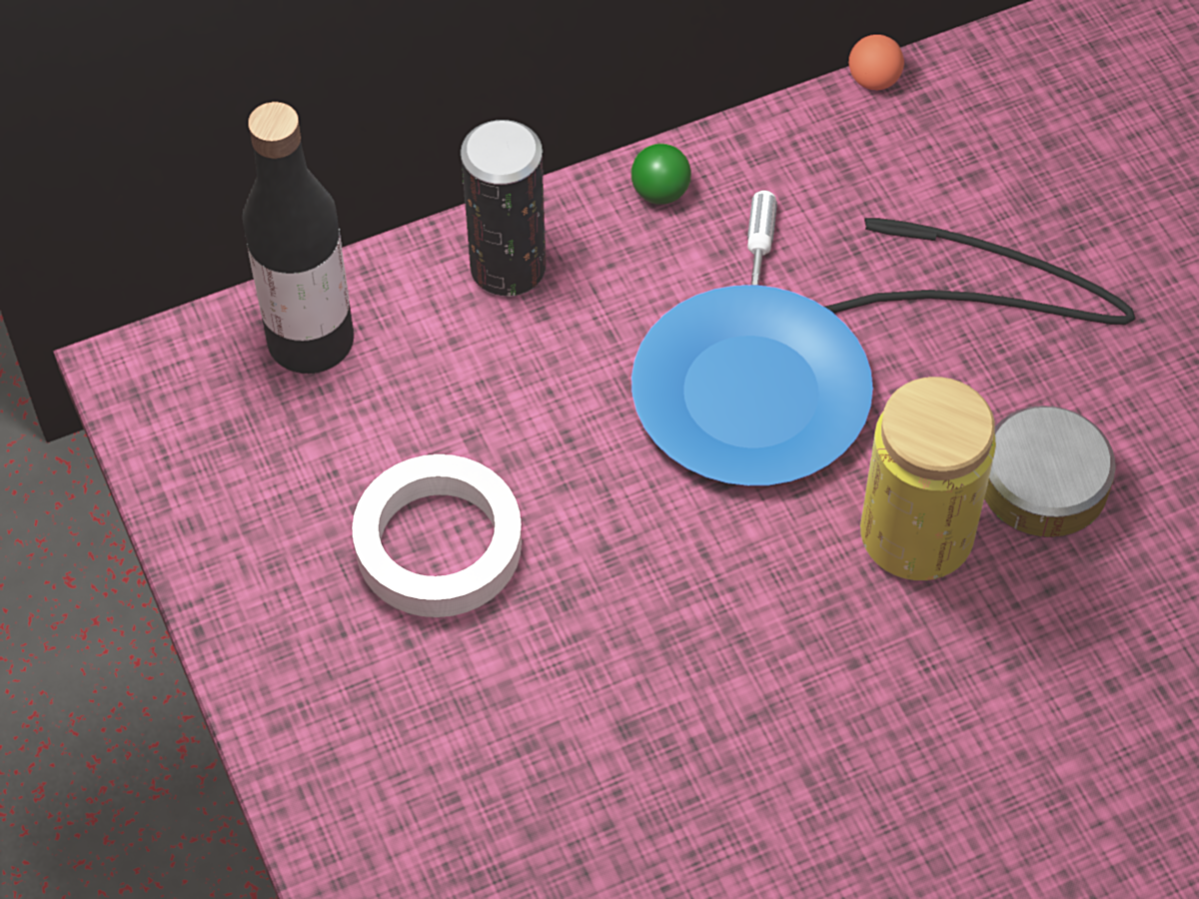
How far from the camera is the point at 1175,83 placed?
1.887 meters

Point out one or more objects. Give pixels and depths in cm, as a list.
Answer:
- jar (927, 477): 156.0 cm

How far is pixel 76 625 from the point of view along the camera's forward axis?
2.345 m

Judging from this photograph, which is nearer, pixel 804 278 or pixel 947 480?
pixel 947 480

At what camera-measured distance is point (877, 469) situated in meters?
1.591

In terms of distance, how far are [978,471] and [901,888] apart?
0.256m

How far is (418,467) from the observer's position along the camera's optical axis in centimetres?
168.4

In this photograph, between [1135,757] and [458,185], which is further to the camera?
[458,185]

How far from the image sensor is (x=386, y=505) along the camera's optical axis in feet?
5.492

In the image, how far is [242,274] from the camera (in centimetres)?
237.2

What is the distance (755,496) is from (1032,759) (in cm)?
25.2

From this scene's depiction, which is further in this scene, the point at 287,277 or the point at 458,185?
the point at 458,185

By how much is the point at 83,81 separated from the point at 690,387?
0.641m

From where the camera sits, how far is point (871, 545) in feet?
5.437

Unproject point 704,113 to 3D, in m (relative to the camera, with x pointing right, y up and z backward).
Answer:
(0.101, 0.323, -2.481)

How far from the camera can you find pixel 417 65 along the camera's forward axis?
7.360 feet

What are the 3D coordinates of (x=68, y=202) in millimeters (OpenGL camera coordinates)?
(-451, 210, -2191)

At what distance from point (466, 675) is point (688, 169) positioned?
16.16 inches
